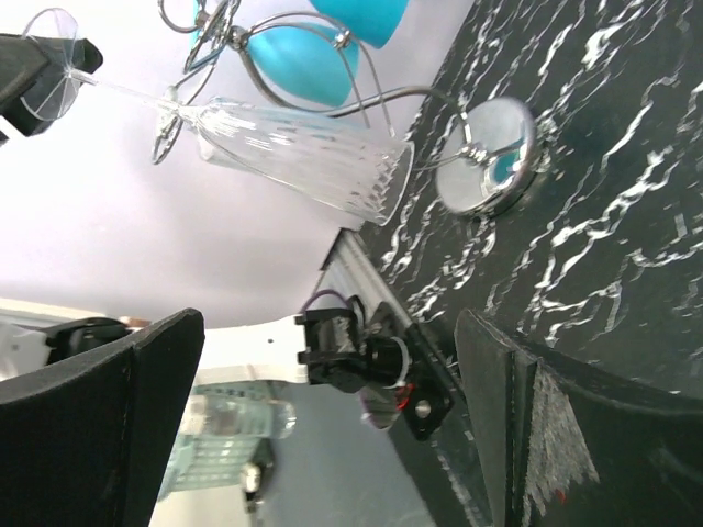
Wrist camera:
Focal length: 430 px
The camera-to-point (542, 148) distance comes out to 44.6 centimeters.
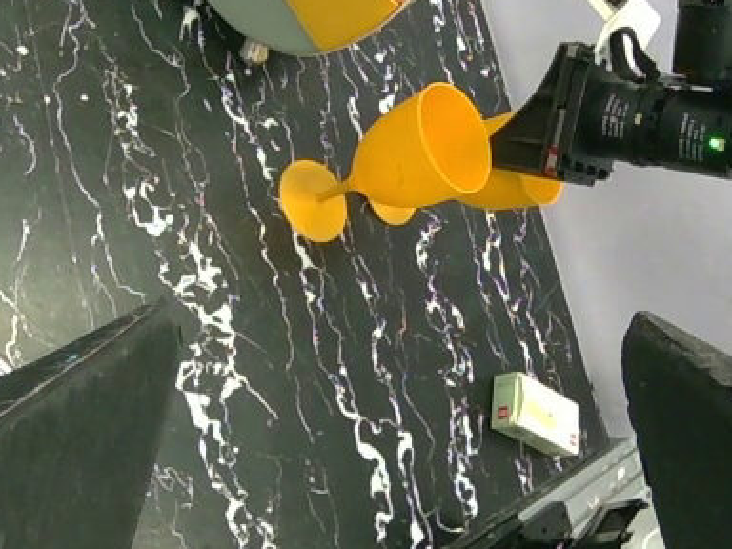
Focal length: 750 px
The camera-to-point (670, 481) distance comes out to 12.0 centimeters.
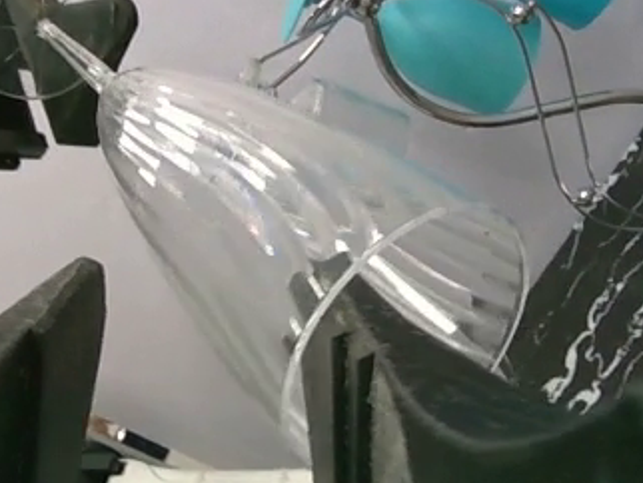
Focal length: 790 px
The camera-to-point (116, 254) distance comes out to 75.9 centimeters.
